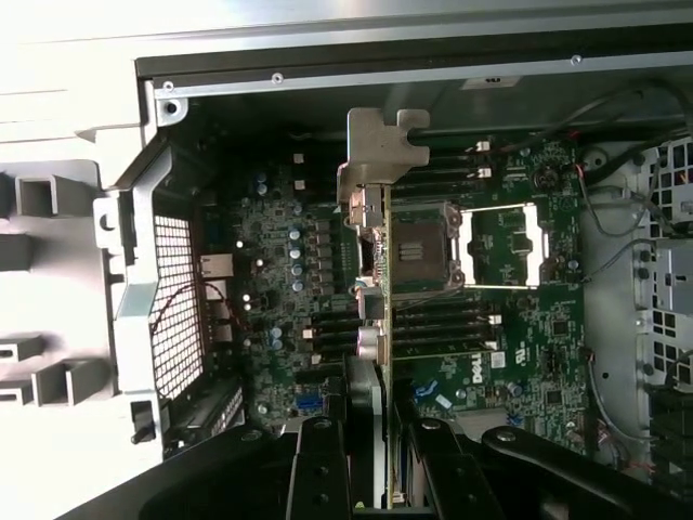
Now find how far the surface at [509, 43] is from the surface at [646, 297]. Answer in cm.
I get 28.4 centimetres.
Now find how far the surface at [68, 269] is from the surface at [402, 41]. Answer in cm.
I get 32.7 centimetres.
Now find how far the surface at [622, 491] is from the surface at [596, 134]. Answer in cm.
I get 34.7 centimetres.
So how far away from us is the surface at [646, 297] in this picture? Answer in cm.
Around 36.5 centimetres.
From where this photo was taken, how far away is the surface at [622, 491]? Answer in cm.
Its depth is about 7.8 centimetres.
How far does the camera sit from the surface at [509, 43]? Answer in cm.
I'd estimate 19.3 centimetres.
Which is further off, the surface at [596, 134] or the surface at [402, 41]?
The surface at [596, 134] is the more distant one.
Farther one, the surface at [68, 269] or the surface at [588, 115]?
The surface at [68, 269] sits farther back.
